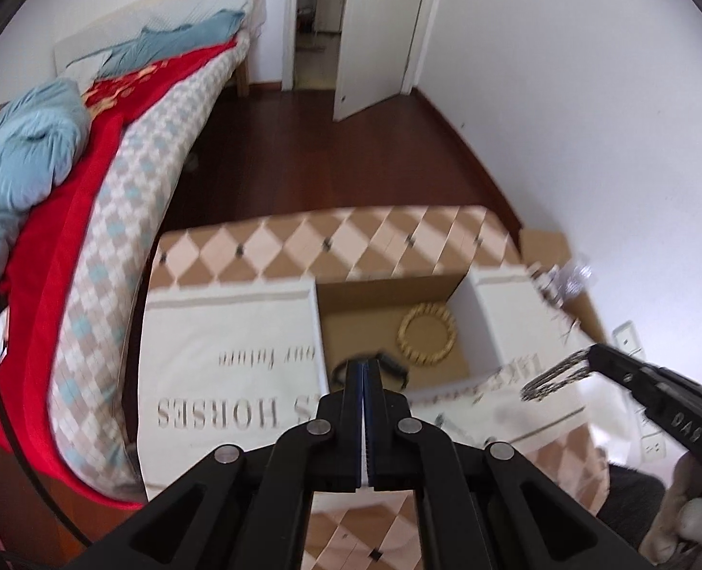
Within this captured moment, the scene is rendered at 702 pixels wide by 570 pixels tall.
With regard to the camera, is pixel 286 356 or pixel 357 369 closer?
pixel 357 369

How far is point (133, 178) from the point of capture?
0.44m

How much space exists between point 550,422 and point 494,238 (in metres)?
0.31

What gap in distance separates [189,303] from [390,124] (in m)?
1.60

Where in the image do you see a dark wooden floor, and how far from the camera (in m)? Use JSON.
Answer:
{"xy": [309, 156], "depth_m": 1.262}

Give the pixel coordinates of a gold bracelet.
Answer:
(427,334)

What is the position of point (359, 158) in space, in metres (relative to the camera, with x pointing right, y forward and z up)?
(0.037, 1.292, 0.592)

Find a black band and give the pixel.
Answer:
(391,365)

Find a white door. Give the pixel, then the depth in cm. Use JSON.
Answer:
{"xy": [382, 36], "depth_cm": 124.0}

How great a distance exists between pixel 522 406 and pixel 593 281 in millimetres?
694

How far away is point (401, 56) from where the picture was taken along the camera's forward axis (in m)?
1.53

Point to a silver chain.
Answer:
(557, 377)

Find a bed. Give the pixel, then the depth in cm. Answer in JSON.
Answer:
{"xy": [131, 233], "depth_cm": 39.1}

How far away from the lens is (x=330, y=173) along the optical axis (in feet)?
3.95

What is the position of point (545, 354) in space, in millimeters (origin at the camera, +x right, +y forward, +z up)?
(275, 346, -98)

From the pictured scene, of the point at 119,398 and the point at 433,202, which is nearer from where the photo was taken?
the point at 119,398

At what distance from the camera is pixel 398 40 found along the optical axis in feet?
4.51

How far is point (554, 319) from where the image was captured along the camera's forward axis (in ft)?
2.22

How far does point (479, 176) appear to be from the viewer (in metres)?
1.30

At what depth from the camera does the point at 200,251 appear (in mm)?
377

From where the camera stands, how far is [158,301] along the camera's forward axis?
330 millimetres

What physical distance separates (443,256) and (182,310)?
1.200 ft
